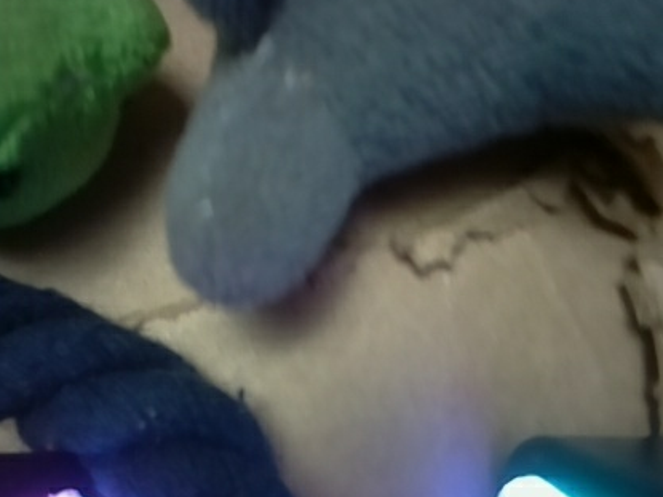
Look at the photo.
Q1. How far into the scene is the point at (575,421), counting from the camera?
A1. 68 mm

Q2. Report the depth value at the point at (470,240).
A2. 73 mm

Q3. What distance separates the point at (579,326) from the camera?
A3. 71 mm

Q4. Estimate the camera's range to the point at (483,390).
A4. 68 mm

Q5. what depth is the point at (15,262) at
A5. 68 mm

